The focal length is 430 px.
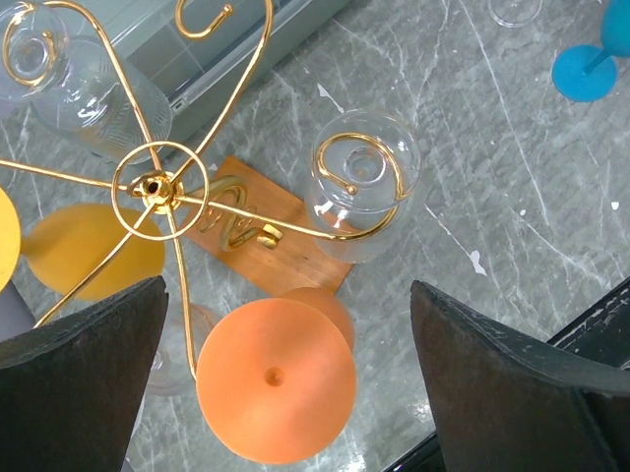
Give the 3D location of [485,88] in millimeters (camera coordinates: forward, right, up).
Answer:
(547, 218, 188)

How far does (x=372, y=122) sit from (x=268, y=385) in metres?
0.140

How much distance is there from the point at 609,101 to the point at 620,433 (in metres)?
0.609

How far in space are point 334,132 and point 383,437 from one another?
422mm

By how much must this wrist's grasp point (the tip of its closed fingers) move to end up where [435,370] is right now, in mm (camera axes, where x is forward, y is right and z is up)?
(-29, 44, -20)

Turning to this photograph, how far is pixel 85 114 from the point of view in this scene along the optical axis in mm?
260

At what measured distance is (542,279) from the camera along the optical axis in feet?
1.686

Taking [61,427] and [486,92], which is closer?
[61,427]

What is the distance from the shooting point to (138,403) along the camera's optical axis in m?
0.125

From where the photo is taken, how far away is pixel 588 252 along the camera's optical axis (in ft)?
1.682

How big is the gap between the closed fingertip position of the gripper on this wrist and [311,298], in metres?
0.153

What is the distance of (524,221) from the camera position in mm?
524

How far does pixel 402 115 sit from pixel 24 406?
541 millimetres

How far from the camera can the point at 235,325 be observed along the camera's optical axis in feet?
0.652

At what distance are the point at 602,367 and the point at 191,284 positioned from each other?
52.3 cm

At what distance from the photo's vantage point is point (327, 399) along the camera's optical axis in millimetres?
193

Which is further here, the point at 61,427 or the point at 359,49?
the point at 359,49

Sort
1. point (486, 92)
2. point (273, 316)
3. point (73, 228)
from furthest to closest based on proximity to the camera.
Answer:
point (486, 92) > point (73, 228) > point (273, 316)

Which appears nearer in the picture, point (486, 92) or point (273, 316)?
point (273, 316)

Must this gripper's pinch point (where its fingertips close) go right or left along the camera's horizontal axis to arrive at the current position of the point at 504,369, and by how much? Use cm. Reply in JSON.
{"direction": "right", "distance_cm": 4.6}

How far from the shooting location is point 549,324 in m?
0.507

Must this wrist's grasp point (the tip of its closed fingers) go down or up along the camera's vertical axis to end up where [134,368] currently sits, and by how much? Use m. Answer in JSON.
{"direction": "down", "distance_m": 0.020}

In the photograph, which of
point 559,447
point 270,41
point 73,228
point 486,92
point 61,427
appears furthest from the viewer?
point 486,92

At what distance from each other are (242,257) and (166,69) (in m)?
0.230

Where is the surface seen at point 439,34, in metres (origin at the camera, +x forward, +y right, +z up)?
(0.562, 0.163, 0.265)

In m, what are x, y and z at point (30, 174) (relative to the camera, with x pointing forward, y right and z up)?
(0.596, -0.411, 0.089)

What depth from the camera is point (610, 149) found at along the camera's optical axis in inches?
20.63
